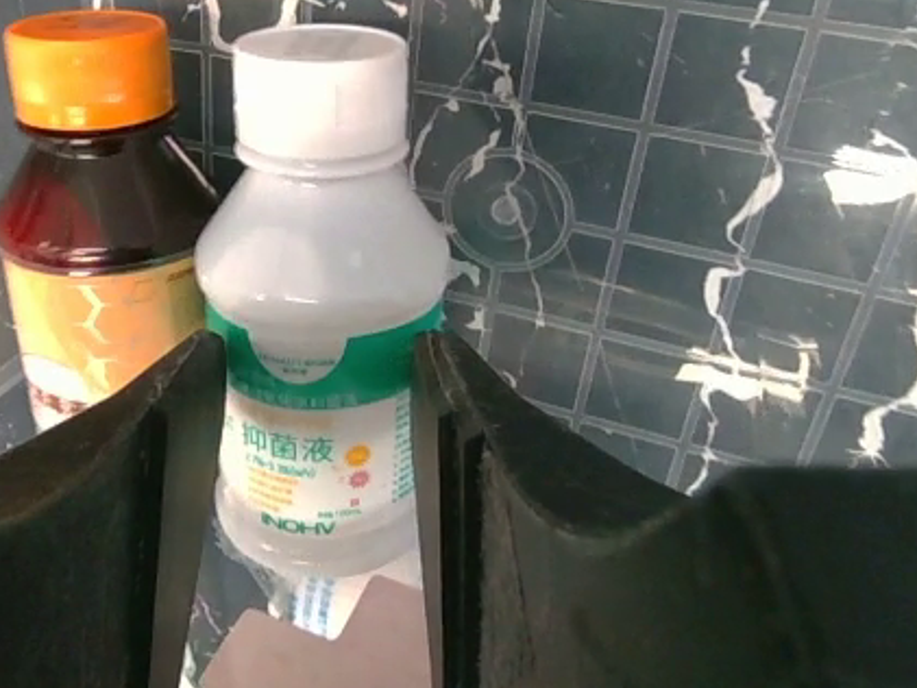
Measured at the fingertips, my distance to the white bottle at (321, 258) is 0.020 meters.
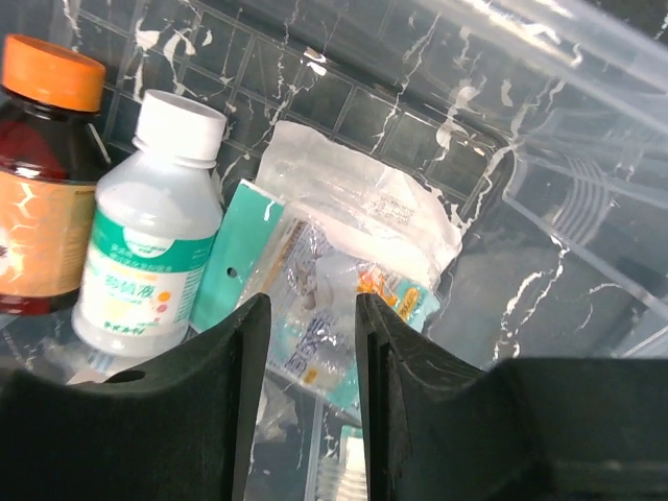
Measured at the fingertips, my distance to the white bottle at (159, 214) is 0.062 meters.
